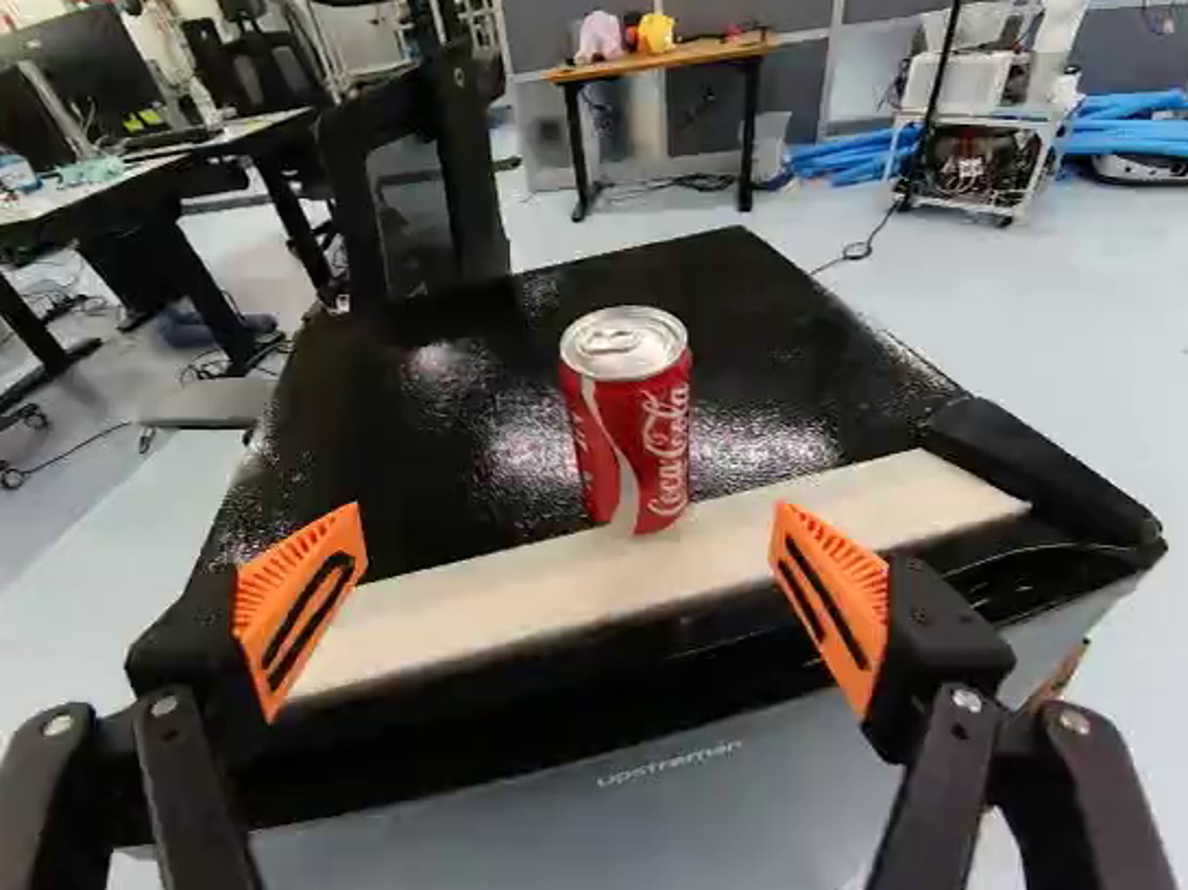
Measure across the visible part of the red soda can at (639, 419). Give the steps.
True size ≈ 5.3 cm
Endpoints: (570, 419), (689, 419)
Apparent size = 689 - 570 = 119 px
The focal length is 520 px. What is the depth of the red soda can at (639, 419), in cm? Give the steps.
Distance = focal length · true size / apparent size = 520 · 5.3 / 119 = 23.2 cm
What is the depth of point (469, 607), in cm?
25.8
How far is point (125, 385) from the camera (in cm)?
220.3
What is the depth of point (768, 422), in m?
0.32
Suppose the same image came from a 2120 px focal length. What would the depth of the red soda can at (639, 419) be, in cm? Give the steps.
Distance = focal length · true size / apparent size = 2120 · 5.3 / 119 = 94.4 cm
